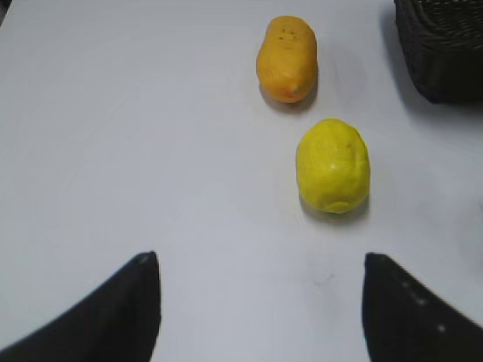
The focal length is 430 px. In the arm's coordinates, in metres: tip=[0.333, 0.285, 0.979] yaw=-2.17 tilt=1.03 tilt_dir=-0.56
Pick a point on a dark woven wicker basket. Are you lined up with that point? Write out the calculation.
Dark woven wicker basket: pixel (461, 34)
Going straight down, the gripper lands: below the picture
Error right in the picture ≈ 0.160 m
Error up in the picture ≈ 0.259 m
Picture right, in the arm's axes = (cos(yaw), sin(yaw)) = (cos(-2.17), sin(-2.17)) = (-0.564, -0.826)
Picture up, in the arm's axes = (-sin(yaw), cos(yaw)) = (0.826, -0.564)
Move = error right · picture right + error up · picture up = 0.160 · (-0.564, -0.826) + 0.259 · (0.826, -0.564) = (0.124, -0.278) m
Goal = tip + move = (0.333, 0.285) + (0.124, -0.278) = (0.457, 0.007) m
Length of the move = √(0.124² + (-0.278)²) = 0.304 m
Lined up (within 0.02 m)? 0.304 ≥ 0.02, so no
